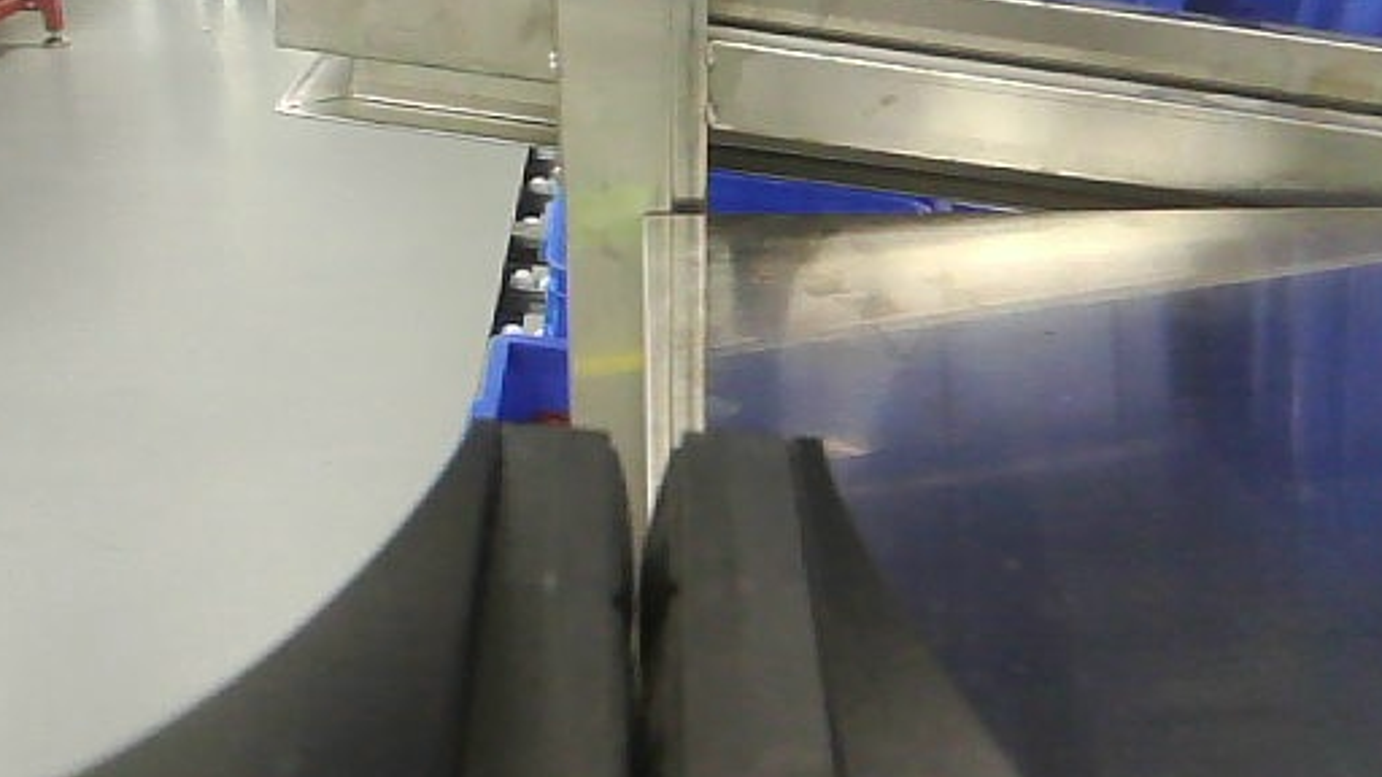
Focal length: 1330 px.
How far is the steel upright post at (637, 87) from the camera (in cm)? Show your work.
Real span ≈ 5.9 cm
Endpoints: (560, 87), (705, 87)
Span in the image = 705 - 560 = 145 px
Depth = focal length · real span / span in the image = 1330 · 5.9 / 145 = 54.1 cm
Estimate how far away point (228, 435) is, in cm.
200.3
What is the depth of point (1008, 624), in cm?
32.2
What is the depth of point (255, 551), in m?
1.735
